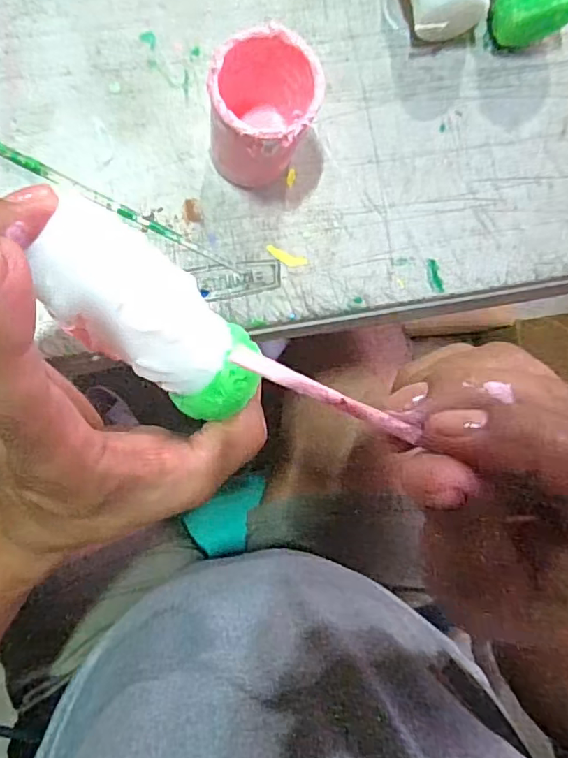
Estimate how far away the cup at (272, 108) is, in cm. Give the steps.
Opposite edges: (267, 25), (267, 190)
Physical size ≈ 8.1 cm
Size in the image = 190 - 25 = 165 px
Focal length ≈ 530 px
Depth = focal length × physical size / size in the image = 530 × 8.1 / 165 = 26.0 cm
